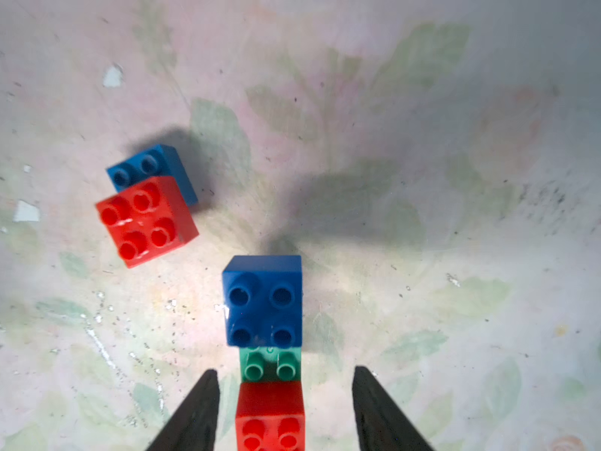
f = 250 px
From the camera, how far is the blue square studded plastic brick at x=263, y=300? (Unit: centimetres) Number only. 9.8
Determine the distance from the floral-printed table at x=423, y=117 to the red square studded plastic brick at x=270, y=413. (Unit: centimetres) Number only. 16.4
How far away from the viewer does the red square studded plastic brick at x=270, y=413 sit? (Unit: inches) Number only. 4.4
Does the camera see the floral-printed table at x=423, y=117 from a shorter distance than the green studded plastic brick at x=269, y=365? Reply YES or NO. NO
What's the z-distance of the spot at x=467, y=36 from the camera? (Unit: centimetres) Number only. 14.7
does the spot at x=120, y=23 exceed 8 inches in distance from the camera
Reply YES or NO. NO
